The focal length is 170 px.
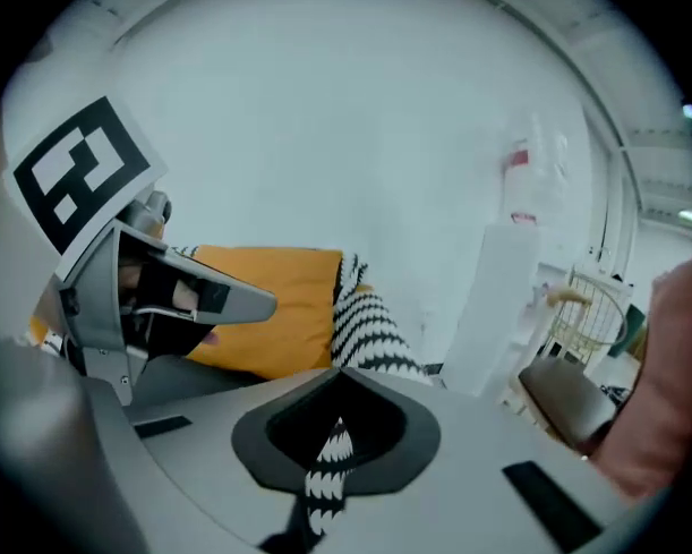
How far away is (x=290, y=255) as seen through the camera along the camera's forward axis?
1.665 ft

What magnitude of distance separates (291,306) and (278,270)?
12.1 cm

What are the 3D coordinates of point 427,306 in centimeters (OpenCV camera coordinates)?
(37.8, 13.5, 74.3)

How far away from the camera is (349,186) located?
0.590 metres

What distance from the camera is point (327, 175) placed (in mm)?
572

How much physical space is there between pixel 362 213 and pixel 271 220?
0.350 m

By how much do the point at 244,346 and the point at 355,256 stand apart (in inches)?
17.59

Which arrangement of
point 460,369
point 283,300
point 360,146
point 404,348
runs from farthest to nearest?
point 460,369, point 360,146, point 283,300, point 404,348

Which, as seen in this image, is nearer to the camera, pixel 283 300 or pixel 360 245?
pixel 283 300

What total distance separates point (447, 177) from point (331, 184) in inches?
18.54

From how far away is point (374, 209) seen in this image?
620 millimetres

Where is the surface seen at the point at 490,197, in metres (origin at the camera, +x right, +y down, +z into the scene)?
(0.654, -0.364, 0.602)

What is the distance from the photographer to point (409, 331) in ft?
2.576

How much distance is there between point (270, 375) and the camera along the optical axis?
340mm

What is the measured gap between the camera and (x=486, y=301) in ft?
2.021

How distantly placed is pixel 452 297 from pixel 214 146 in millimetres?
1228

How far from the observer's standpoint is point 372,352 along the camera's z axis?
0.297 m

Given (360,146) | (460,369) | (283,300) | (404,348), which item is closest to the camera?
(404,348)

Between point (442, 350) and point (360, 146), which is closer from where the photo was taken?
point (360, 146)

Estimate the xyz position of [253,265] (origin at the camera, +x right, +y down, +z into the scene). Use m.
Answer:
(-0.274, -0.035, 0.470)

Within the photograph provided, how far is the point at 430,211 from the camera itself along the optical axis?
627mm

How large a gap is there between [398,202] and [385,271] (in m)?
0.277
